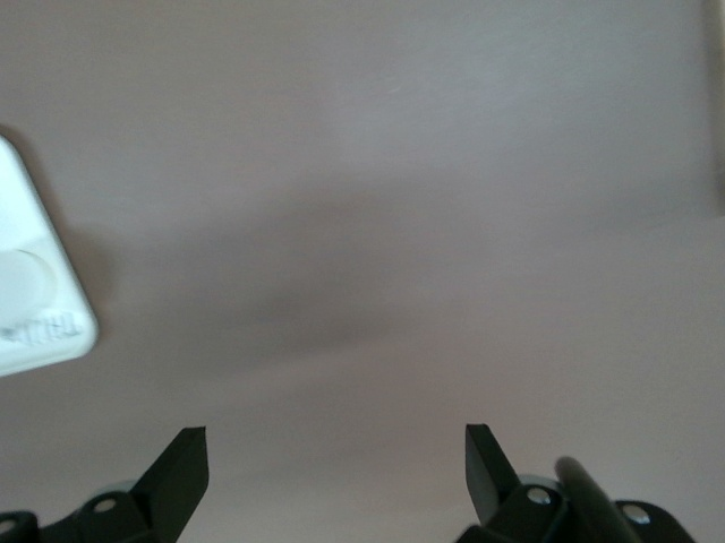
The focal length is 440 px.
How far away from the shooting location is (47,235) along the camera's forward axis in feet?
1.288

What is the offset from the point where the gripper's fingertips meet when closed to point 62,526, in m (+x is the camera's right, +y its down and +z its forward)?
(-0.061, 0.000, -0.061)

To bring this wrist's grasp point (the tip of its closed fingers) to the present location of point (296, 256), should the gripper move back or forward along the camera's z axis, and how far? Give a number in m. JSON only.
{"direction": "forward", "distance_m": 0.225}

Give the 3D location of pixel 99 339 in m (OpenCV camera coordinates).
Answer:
(-0.260, 0.065, 0.424)

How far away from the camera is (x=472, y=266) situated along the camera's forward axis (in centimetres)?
38.1

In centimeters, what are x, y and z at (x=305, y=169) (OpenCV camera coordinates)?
(-5.0, -8.7, 36.8)

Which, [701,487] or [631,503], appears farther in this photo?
[701,487]

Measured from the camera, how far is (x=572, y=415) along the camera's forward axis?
1.353 feet

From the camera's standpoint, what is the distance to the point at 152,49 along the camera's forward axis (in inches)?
13.77

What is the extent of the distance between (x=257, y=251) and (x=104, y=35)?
0.691 feet

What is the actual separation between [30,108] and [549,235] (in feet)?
1.488

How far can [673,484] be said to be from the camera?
1.394ft

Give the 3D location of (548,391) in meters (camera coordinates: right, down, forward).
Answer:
(0.171, 0.111, 0.407)

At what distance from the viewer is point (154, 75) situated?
355 mm

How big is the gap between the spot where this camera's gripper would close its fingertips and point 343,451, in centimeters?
30.1

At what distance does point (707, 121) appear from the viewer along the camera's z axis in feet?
1.109

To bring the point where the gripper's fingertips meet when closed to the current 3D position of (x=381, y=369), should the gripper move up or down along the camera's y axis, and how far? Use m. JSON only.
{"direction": "down", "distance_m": 0.031}

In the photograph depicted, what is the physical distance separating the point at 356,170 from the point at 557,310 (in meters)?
0.215

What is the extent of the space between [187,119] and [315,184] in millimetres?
119

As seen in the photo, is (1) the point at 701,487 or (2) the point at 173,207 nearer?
(2) the point at 173,207

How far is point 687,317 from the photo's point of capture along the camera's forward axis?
38.0 cm

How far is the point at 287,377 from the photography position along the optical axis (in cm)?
42.1

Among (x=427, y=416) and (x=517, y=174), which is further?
(x=427, y=416)

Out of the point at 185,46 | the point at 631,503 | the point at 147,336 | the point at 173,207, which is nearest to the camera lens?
the point at 631,503

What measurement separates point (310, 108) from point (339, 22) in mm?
67

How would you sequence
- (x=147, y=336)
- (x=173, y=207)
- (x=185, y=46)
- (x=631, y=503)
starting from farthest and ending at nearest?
(x=147, y=336)
(x=173, y=207)
(x=185, y=46)
(x=631, y=503)

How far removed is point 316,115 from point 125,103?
16.2cm
